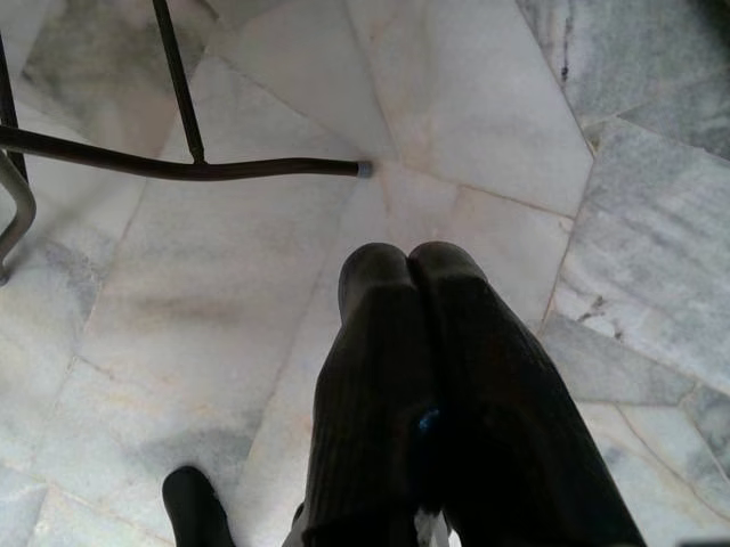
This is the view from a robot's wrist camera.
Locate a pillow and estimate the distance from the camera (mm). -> The camera can't see the pillow from here.
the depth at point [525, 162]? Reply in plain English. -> In this image, the depth of point [525, 162] is roughly 676mm.
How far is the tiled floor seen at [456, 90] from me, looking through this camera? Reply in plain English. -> From the viewpoint of this photo, the tiled floor seen at [456, 90] is 701mm away.
